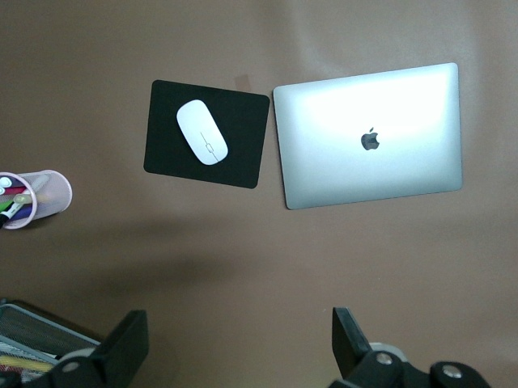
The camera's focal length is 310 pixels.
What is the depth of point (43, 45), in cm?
53.8
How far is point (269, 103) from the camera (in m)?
0.534
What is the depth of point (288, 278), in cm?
58.1
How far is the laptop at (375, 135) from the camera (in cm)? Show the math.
Physical span ≈ 30.2 cm
Opposite edges: (279, 147), (459, 125)
Apparent span = √((459 − 279)² + (147 − 125)²) = 181 px
Depth = focal length × physical span / apparent span = 310 × 30.2 / 181 = 51.7 cm
